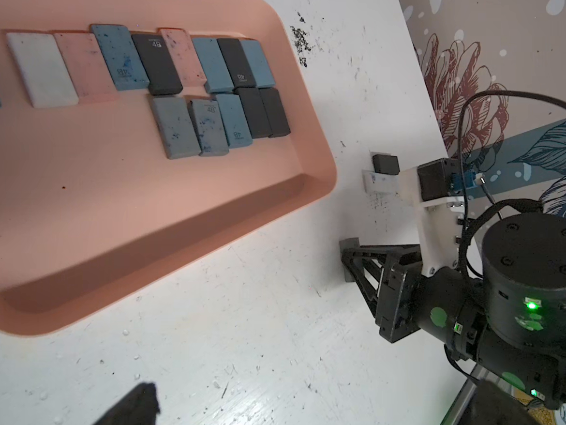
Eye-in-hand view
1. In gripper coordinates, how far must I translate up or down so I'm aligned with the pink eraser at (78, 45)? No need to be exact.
Up: 3 inches
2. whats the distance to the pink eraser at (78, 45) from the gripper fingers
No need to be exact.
10 inches
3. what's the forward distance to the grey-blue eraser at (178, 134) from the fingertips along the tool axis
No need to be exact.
8 inches
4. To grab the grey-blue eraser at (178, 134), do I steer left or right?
Left
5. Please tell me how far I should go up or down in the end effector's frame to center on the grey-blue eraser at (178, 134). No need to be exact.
Up: 1 inch
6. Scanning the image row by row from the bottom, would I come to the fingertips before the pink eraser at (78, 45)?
Yes
